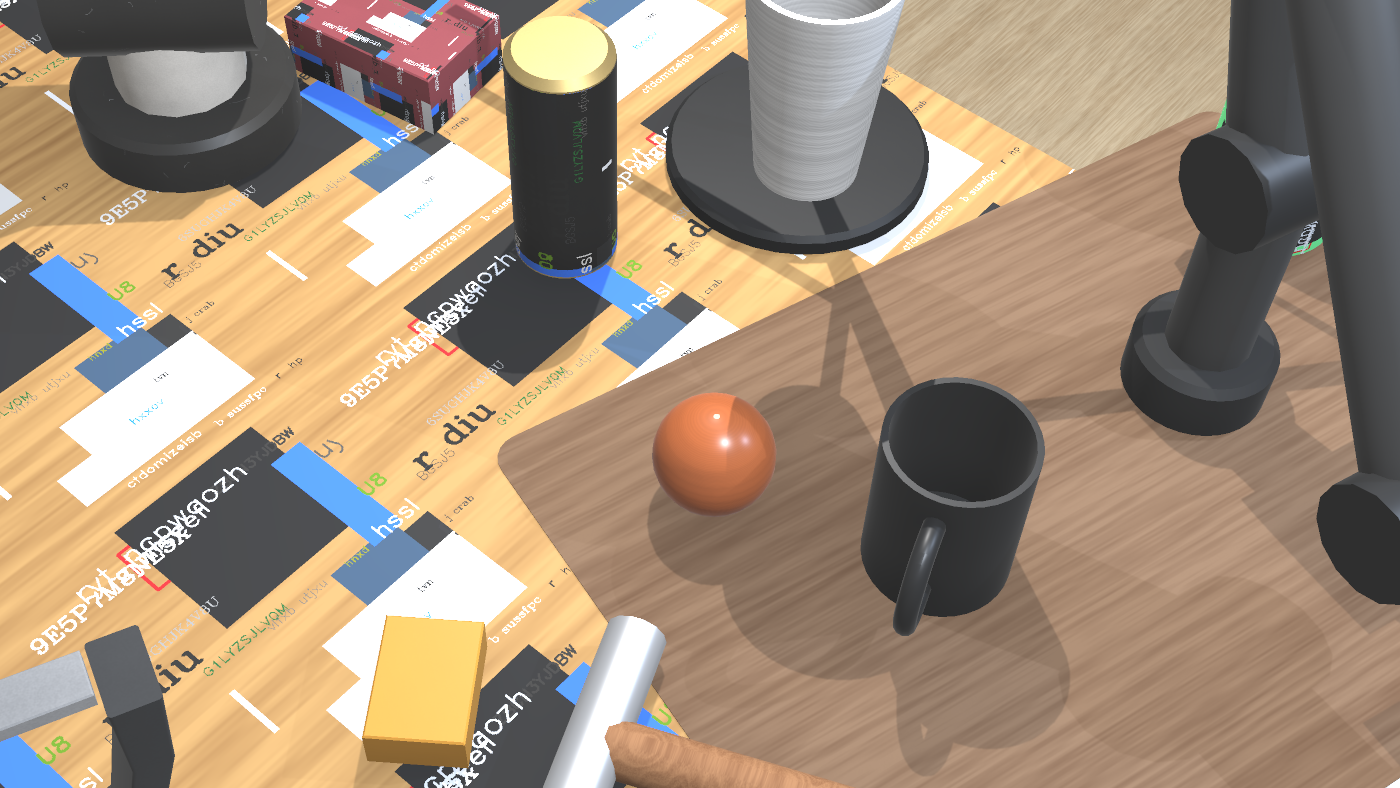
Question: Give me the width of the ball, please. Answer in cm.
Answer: 5.5

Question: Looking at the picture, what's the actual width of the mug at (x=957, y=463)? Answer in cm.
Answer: 6.7

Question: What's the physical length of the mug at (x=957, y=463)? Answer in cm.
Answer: 10.7

